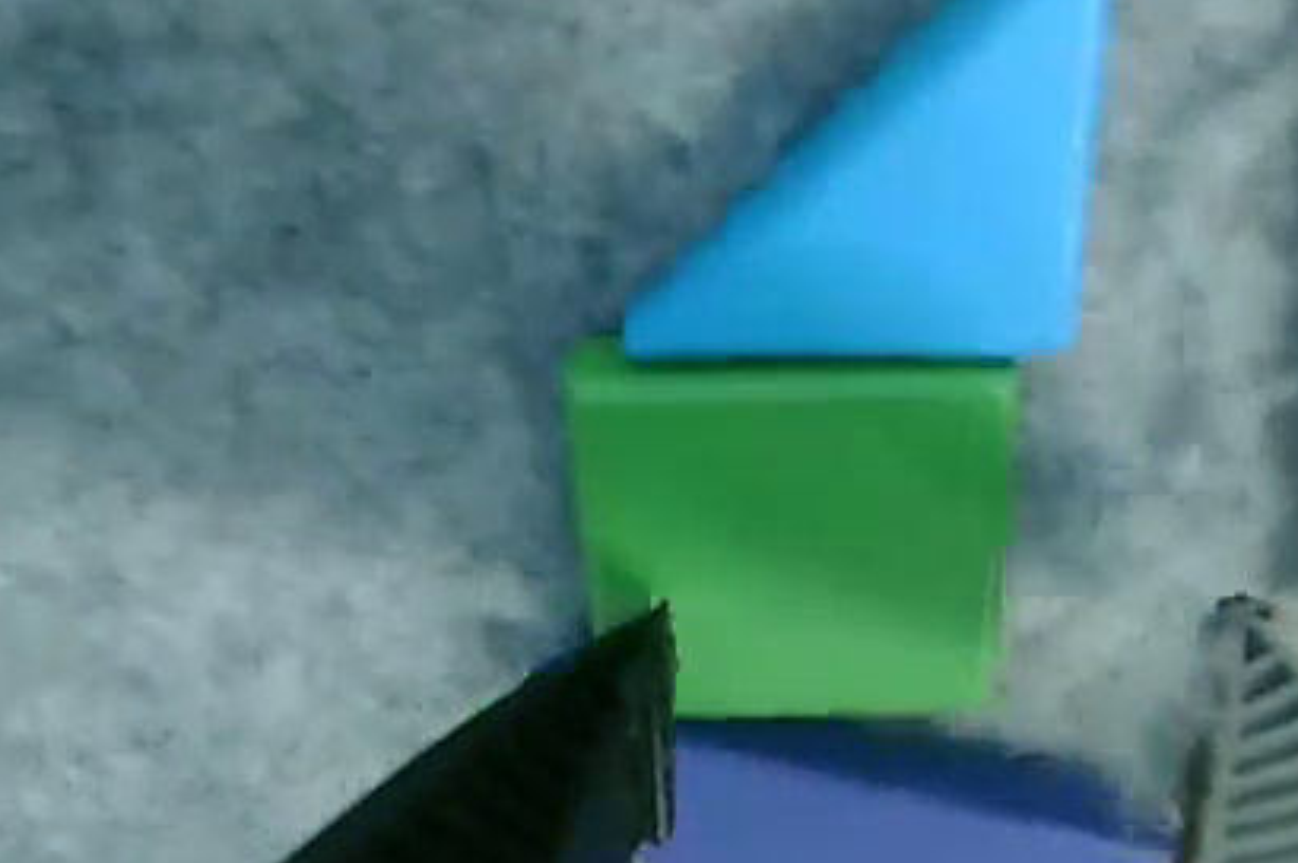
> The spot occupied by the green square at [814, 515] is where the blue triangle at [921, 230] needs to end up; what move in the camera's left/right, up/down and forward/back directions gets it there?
Left by 0.7 cm; down by 2.1 cm; forward by 1.2 cm.
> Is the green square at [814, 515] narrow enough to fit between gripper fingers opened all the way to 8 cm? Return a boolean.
True
